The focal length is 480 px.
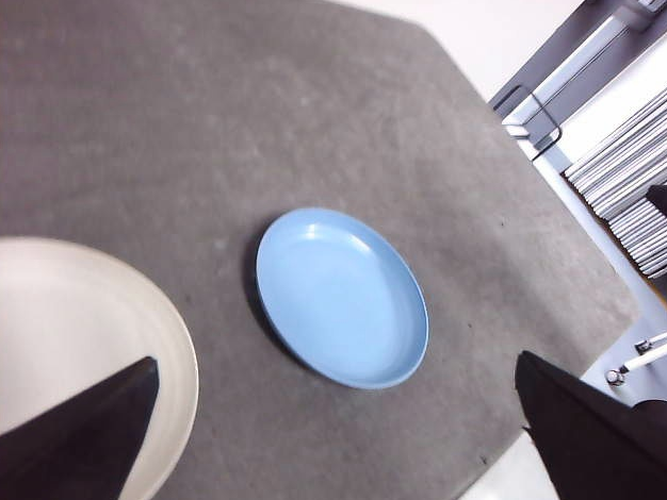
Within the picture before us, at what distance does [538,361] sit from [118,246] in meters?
0.368

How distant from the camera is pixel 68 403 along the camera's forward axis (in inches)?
3.85

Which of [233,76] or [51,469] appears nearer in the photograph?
[51,469]

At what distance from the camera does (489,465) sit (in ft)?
1.597

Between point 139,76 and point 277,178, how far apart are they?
18.2cm

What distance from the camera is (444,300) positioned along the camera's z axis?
0.598 metres

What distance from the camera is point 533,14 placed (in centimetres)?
141.4

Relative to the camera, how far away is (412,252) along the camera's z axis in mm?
619

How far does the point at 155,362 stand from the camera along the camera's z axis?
12.5 cm

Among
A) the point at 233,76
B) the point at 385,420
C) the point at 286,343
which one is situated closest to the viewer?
the point at 286,343

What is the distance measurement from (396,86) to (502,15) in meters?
0.657

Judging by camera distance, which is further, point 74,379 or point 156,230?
point 156,230

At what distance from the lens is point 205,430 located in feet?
1.171

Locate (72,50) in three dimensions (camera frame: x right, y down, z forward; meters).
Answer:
(-0.263, -0.202, 0.495)

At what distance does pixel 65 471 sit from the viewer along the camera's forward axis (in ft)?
0.290

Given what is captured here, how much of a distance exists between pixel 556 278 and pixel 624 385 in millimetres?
1824

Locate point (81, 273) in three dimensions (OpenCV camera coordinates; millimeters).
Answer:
(-184, 18, 358)

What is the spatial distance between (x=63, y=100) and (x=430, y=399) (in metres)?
0.457

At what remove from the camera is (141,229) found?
42.1cm

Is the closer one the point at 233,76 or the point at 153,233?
the point at 153,233

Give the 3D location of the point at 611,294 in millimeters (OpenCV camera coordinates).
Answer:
(497, 79, 865)

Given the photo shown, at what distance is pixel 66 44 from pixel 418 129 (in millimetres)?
525

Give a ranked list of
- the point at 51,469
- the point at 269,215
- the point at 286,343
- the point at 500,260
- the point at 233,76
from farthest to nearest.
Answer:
the point at 500,260 → the point at 233,76 → the point at 269,215 → the point at 286,343 → the point at 51,469
